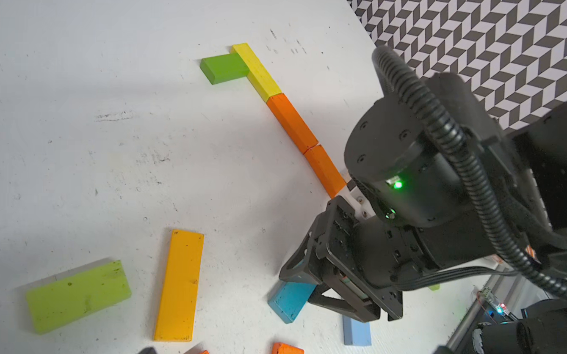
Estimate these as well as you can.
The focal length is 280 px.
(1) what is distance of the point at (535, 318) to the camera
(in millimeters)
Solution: Estimated at 342mm.
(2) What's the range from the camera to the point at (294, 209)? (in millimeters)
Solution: Roughly 361mm from the viewpoint.
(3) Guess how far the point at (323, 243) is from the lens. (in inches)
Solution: Looks like 8.9in.
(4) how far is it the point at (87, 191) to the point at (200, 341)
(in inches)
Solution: Just about 6.3in.
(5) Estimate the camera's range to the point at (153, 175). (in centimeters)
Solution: Approximately 29.0cm.
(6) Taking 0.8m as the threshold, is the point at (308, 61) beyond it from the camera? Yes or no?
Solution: no
